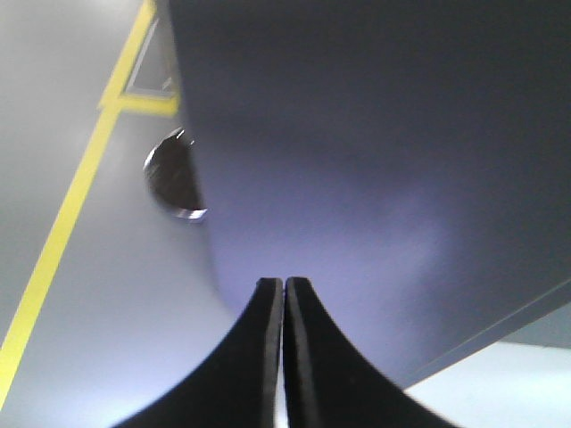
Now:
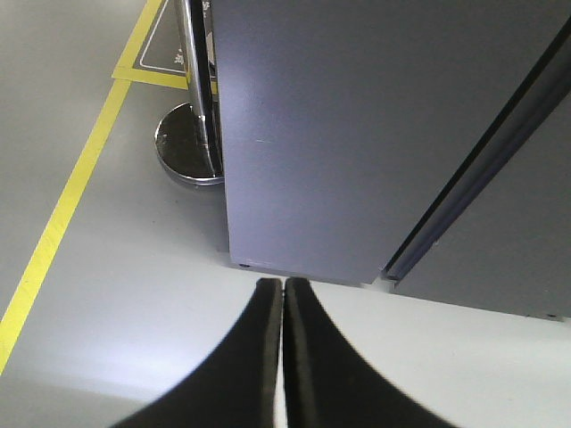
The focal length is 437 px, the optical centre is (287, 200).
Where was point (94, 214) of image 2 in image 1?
[81, 258]
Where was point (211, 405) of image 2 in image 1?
on the gripper
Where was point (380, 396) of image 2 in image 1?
on the gripper
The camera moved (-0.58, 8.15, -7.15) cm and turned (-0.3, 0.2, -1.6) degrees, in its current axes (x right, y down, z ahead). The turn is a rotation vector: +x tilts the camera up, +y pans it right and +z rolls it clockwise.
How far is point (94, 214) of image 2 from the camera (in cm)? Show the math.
In image 1: (81, 258)
Lens distortion: small
With the camera's turn undone = (81, 258) rotated by (0.3, -0.2, 1.6) degrees = (78, 250)
Shift in y = 250 − 214 = 36 px
Pixels from centre = 250 − 200 = 50 px
Depth = (focal length × move down − pixels from centre × move ahead) ÷ shift = (437 × 8.15 − 50 × (-7.15)) ÷ 36 = (3561.55 − (-357.5)) ÷ 36 = 3919.05 ÷ 36 = 108.9 cm
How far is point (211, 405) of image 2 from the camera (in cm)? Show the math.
In image 1: it moves with the camera, so can't triangulate
Depth ≈ 6.2 cm
